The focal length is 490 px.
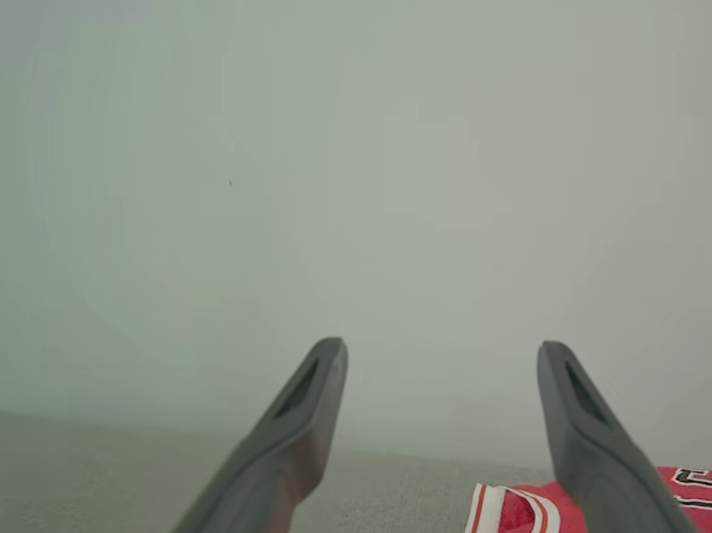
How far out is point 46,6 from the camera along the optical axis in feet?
2.33

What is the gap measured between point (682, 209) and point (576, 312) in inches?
6.91

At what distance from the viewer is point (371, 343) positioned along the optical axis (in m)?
0.66

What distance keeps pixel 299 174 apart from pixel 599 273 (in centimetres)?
39.7

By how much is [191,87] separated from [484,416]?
564 millimetres

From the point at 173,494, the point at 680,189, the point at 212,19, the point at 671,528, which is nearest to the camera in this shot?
the point at 671,528

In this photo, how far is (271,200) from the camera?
2.197ft

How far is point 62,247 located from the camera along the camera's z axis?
0.76 meters

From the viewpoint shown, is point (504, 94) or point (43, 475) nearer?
point (43, 475)

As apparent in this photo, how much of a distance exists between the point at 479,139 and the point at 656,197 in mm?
223

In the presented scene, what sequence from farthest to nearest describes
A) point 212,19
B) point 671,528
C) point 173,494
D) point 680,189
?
point 212,19, point 680,189, point 173,494, point 671,528

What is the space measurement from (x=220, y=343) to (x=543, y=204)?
18.62 inches

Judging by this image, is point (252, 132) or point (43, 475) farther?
point (252, 132)

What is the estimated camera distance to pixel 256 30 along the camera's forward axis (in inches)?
25.36

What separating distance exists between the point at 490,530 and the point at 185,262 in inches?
21.53

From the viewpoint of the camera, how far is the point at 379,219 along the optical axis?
63.6 centimetres

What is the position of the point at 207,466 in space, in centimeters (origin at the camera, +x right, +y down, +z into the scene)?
(-13.4, 18.2, 45.3)

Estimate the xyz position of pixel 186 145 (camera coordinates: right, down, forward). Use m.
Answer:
(-0.211, -0.150, 0.690)

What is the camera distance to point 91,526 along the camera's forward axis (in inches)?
14.63

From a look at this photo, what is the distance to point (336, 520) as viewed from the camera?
14.26 inches

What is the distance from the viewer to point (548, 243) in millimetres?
582

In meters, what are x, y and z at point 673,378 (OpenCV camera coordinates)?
(0.406, 0.142, 0.560)

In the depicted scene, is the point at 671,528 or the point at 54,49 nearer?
the point at 671,528
